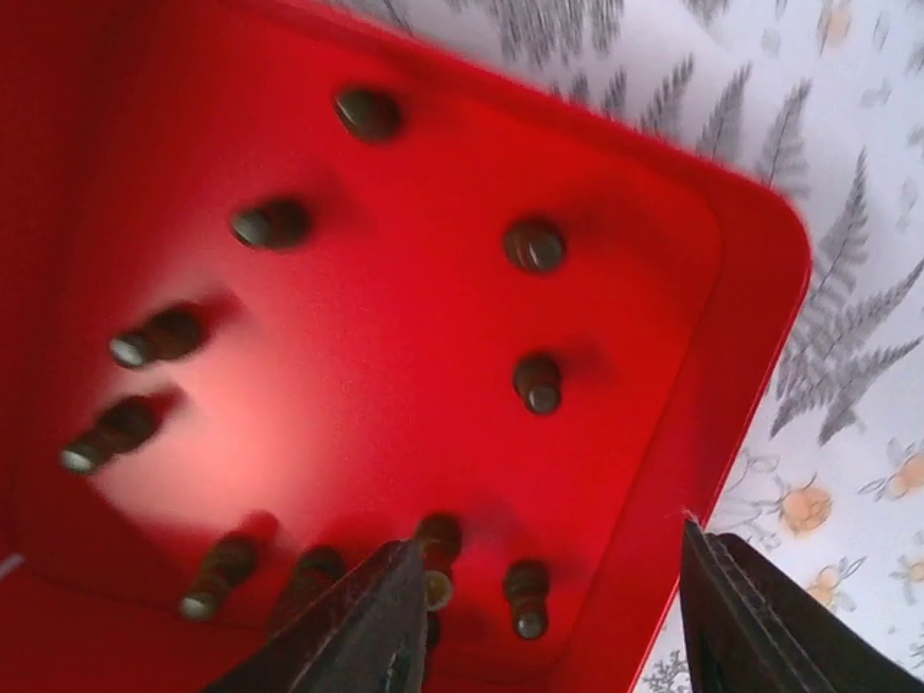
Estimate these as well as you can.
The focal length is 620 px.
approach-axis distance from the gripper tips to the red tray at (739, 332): 81 millimetres.
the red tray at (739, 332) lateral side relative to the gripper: Right.
